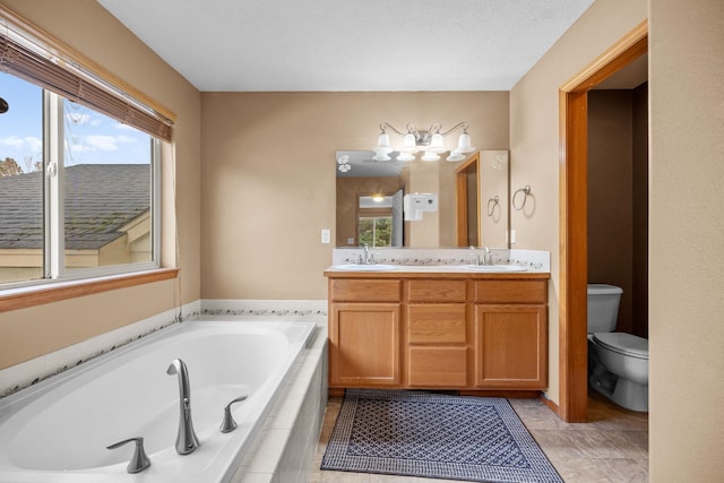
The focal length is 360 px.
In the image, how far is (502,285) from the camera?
236 cm

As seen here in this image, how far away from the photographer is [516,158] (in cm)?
283

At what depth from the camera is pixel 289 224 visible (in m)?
2.96

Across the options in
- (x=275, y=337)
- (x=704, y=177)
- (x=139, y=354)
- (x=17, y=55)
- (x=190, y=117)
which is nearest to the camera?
(x=704, y=177)

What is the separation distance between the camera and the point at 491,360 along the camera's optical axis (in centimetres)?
236

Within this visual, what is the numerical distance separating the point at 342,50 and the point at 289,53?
36 centimetres

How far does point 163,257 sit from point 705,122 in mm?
2862

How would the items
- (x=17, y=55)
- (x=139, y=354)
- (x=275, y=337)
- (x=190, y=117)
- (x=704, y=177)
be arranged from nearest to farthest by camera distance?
(x=704, y=177) → (x=17, y=55) → (x=139, y=354) → (x=275, y=337) → (x=190, y=117)

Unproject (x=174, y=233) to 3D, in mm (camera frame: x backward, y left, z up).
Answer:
(-2607, 1367, 58)

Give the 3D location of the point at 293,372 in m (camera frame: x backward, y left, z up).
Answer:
(-1.74, 0.33, -0.64)

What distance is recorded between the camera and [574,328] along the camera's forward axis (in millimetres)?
2148

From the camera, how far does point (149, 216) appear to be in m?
2.53

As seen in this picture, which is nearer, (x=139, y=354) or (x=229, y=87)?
(x=139, y=354)

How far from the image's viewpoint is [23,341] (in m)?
1.44

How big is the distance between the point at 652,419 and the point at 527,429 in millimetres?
1516

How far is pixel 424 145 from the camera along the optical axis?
2883 mm

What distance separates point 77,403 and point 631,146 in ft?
12.9

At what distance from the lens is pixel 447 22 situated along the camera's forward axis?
2.00m

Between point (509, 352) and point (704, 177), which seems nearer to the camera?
point (704, 177)

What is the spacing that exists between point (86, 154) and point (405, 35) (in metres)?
1.90

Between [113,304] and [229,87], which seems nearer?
[113,304]

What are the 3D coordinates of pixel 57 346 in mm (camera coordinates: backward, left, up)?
(-1595, 1362, -470)

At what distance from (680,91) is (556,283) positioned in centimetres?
179
